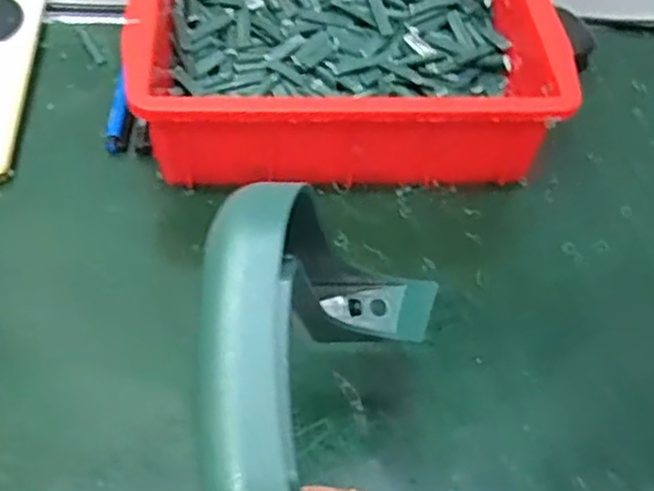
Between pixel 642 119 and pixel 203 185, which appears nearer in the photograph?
pixel 203 185

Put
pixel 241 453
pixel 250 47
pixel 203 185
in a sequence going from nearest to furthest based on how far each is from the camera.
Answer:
pixel 241 453, pixel 203 185, pixel 250 47

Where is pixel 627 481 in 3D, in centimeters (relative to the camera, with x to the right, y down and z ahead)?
(14.2, 11.1, 34.3)

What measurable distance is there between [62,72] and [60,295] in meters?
0.170

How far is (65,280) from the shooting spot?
0.383 metres

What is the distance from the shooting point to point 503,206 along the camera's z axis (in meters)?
0.433

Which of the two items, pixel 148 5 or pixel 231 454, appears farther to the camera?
pixel 148 5

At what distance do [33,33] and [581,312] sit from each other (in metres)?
0.387

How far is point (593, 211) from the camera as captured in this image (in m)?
0.439

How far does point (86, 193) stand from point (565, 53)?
0.943ft

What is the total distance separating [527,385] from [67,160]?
293 mm

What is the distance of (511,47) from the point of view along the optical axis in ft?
1.497

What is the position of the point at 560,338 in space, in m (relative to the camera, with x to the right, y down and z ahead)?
(0.126, 0.050, 0.391)

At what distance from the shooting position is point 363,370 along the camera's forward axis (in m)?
0.364

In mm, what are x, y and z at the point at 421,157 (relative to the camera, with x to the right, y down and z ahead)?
(56, -52, 427)

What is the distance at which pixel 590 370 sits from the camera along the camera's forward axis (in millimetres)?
379

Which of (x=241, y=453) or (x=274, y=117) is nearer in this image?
(x=241, y=453)

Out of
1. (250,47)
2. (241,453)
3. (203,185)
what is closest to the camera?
(241,453)

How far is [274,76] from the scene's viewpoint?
17.96 inches

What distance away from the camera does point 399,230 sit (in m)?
0.418

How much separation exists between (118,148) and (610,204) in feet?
0.993

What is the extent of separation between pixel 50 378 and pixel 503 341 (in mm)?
231

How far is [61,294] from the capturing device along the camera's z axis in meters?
0.378
